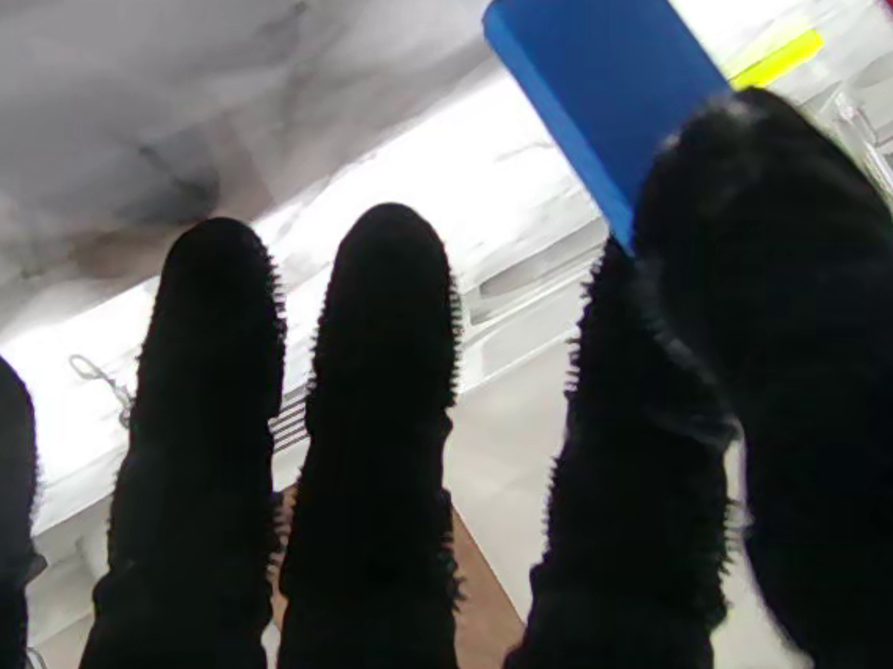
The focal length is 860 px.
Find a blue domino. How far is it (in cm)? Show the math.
Pixel: (600, 68)
Edges: (548, 134), (696, 39)
Size in pixels = √((696 − 548)² + (134 − 39)²) = 176 px
Real size ≈ 2.2 cm
Depth = focal length × real size / size in pixels = 860 × 2.2 / 176 = 10.8 cm
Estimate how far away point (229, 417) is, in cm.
10.1
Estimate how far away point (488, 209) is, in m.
0.29
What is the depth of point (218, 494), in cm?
9.9
